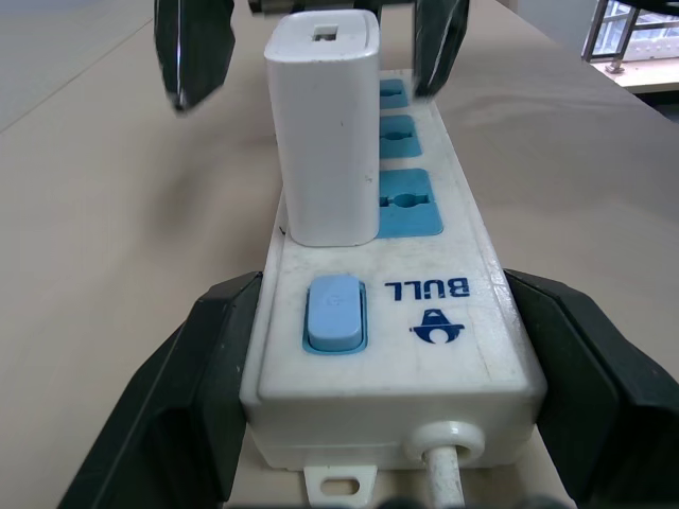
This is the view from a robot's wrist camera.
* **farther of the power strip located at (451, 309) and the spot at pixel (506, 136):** the spot at pixel (506, 136)
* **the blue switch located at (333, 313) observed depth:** 8.4 cm
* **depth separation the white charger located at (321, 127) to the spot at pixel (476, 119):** 13.6 cm
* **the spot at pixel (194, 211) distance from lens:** 17.0 cm
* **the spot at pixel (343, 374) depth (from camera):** 7.8 cm
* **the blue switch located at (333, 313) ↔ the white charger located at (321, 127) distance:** 3.8 cm
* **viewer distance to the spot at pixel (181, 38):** 10.1 cm
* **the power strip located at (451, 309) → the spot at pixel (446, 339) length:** 0.8 cm
